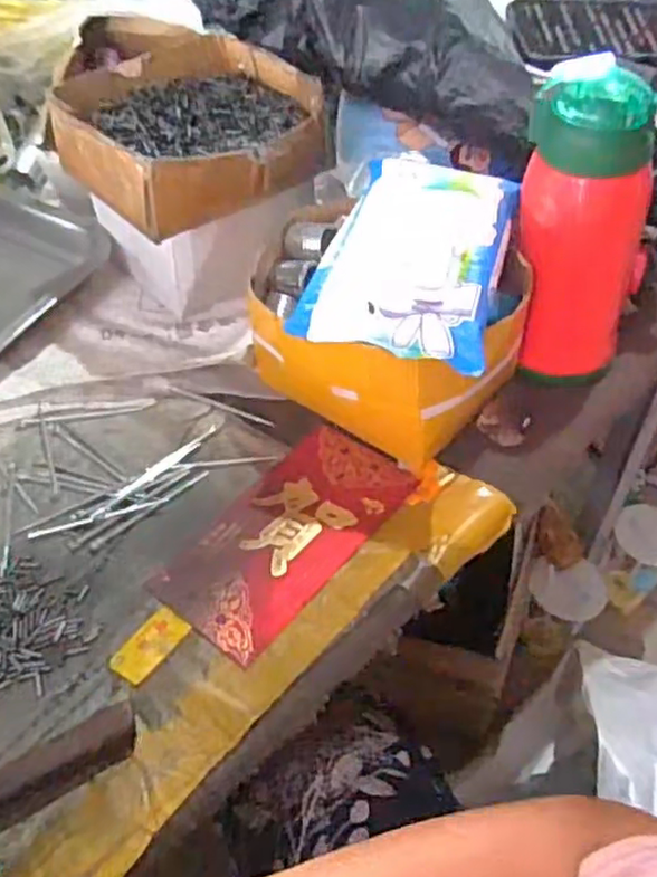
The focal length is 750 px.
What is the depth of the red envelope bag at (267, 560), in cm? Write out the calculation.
Endpoints: (196, 631), (376, 451)
Physical span: about 16.1 cm
Span in the image = sqrt((376 - 196)^2 + (631 - 451)^2) = 255 px
Depth = focal length * physical span / span in the image = 750 * 16.1 / 255 = 47.4 cm
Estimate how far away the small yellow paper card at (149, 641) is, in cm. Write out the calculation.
Endpoints: (178, 617), (120, 678)
Physical span: about 4.8 cm
Span in the image = sqrt((178 - 120)^2 + (678 - 617)^2) = 84 px
Depth = focal length * physical span / span in the image = 750 * 4.8 / 84 = 42.9 cm
